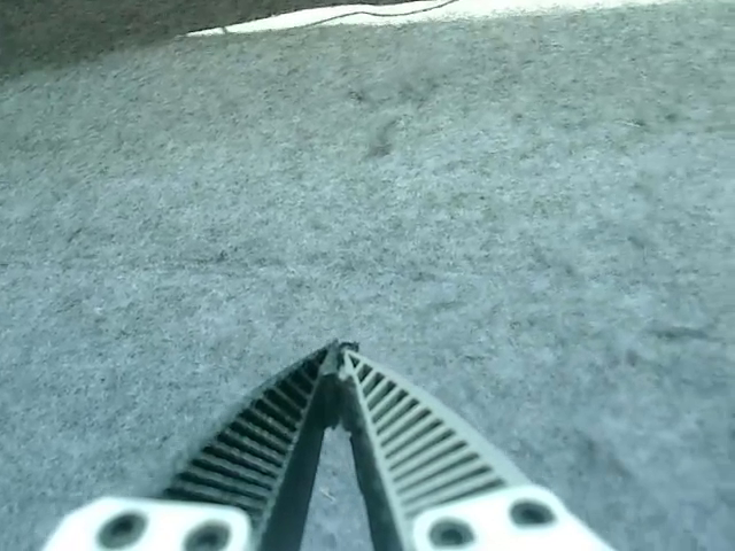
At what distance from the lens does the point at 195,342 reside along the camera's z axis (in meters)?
0.218

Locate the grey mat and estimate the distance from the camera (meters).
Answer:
(517, 173), 0.233 meters

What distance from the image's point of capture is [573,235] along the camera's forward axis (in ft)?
0.689

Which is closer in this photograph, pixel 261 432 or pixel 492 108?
pixel 261 432

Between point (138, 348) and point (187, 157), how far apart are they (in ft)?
0.377

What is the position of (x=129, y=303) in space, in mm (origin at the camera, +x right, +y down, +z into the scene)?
(-109, 13, 237)

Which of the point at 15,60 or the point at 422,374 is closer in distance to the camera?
the point at 422,374

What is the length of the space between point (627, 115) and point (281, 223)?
0.168 m

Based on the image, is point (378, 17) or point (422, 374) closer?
point (422, 374)

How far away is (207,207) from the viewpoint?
26.1 centimetres

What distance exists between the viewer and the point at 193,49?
348 mm

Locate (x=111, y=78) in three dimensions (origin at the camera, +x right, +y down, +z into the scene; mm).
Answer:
(-171, -131, 348)

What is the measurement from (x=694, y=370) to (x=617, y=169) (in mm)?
92

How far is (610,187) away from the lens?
21.9 centimetres

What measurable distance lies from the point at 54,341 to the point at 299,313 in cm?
11.4

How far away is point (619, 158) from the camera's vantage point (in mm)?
226

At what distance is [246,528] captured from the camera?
71 millimetres

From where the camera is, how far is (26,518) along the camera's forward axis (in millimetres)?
189
